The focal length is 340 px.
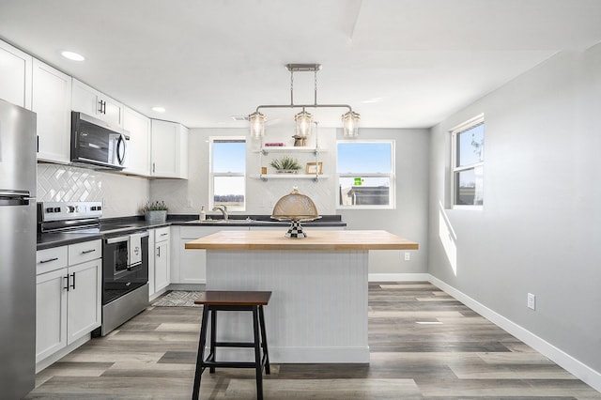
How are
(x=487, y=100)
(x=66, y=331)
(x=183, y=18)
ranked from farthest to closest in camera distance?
(x=487, y=100) → (x=66, y=331) → (x=183, y=18)

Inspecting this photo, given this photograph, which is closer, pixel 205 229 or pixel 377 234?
pixel 377 234

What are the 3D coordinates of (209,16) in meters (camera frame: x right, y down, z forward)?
(-0.57, -1.15, 2.12)

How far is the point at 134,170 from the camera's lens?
4273 mm

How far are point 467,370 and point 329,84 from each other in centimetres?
268

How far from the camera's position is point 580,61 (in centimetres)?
240

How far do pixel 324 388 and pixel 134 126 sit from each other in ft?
12.3

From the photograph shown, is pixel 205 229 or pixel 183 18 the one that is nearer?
pixel 183 18

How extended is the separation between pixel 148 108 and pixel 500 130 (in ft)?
13.0

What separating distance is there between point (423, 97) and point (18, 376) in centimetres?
408

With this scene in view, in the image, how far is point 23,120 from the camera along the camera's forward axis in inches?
82.4

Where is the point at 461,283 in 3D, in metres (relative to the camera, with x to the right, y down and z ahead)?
(1.96, 1.01, 4.12)

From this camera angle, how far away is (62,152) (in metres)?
3.00

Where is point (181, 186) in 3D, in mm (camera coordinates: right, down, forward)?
(-1838, -211, 5238)

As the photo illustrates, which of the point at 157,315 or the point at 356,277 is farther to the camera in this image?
the point at 157,315

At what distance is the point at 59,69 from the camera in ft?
9.73

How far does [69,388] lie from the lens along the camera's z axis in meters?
2.21

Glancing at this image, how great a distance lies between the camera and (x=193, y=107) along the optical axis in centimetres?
414

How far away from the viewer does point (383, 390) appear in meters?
2.18

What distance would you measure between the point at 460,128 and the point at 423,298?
2.22 m

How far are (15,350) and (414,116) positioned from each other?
4547 millimetres

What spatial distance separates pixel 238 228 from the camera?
4.54 m

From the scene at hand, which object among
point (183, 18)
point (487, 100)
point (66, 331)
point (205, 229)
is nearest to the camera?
point (183, 18)
